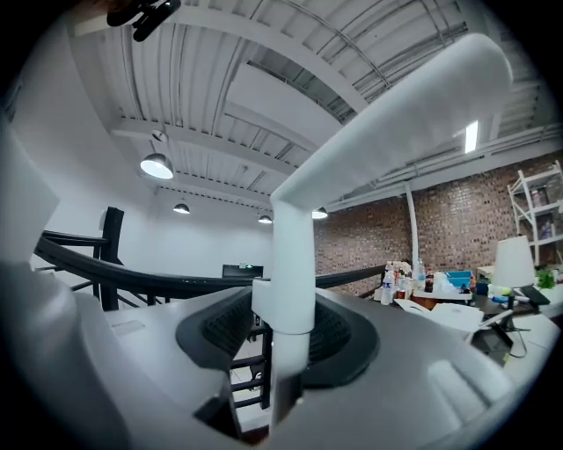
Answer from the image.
Distance between point [214, 106] and point [243, 224] please
(Unit: m)
4.72 m
does point [197, 218] sit closer to the lens than point [344, 243] does
(yes/no)
no
Distance from camera to point [267, 199]: does it exceed 2 m? (yes/no)
yes
is point [243, 224] more distant from the lens than point [170, 155]
(yes/no)
yes
Which one is less deep in the scene, point [192, 261] or point [214, 106]?
point [214, 106]
dist point [344, 243] to point [197, 218] (m)?
5.33 m
Estimate the distance that separates point [192, 261] and point [170, 155]. (Unit: m)
3.87 m
